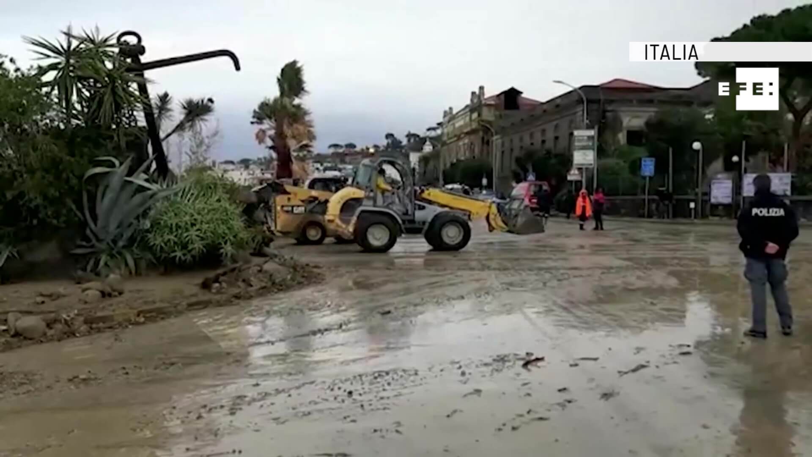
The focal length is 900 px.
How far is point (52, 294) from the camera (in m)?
11.922
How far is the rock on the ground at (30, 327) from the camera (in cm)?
964.1
